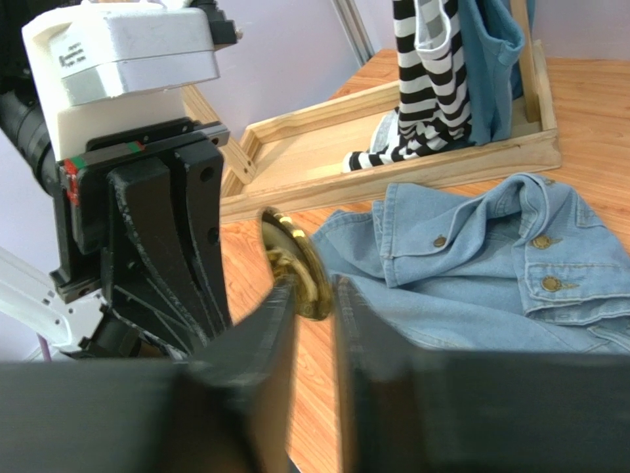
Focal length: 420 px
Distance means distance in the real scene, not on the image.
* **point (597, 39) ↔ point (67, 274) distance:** 74.1 centimeters
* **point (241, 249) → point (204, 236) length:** 54.4 centimeters
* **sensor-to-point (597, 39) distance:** 61.4 centimeters
